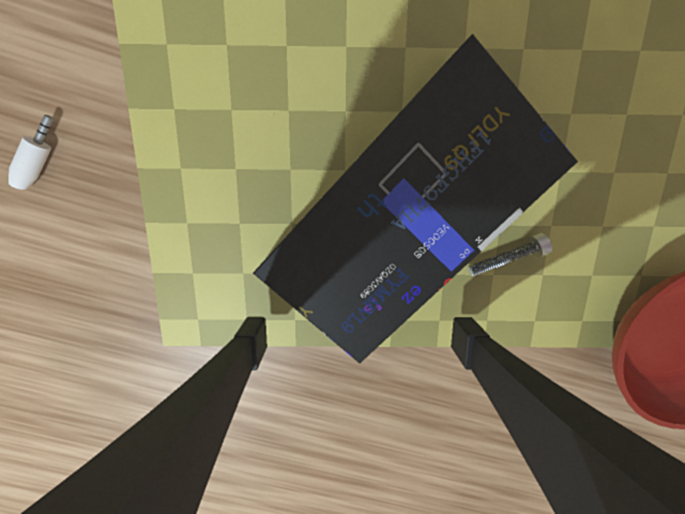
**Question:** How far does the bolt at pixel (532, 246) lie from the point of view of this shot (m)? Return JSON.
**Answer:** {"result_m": 0.157}

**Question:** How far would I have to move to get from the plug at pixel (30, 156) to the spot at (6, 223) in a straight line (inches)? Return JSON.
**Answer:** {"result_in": 1.7}

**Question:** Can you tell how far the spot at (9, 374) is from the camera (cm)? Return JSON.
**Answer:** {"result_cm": 18.1}

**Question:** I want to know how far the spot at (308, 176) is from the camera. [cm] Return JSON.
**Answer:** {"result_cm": 15.5}

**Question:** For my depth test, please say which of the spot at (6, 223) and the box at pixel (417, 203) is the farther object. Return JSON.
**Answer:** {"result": "spot at (6, 223)"}

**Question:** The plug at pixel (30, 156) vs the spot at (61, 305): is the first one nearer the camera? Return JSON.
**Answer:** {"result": true}

